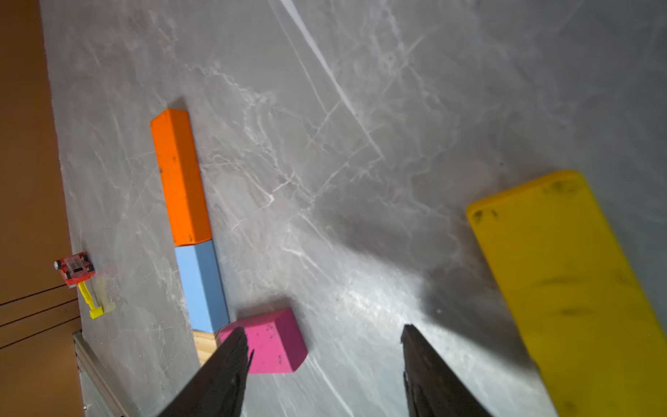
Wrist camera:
- Report the depth value at the surface at (x=342, y=248). Measure in centimetres.
= 12.4
- Give an estimate of the distance between the surface at (x=603, y=75) and the surface at (x=342, y=248). Measure in centimetres.
= 10.5
- Between the surface at (x=38, y=39) and the surface at (x=401, y=347), what's closest to the camera?
= surface at (x=401, y=347)
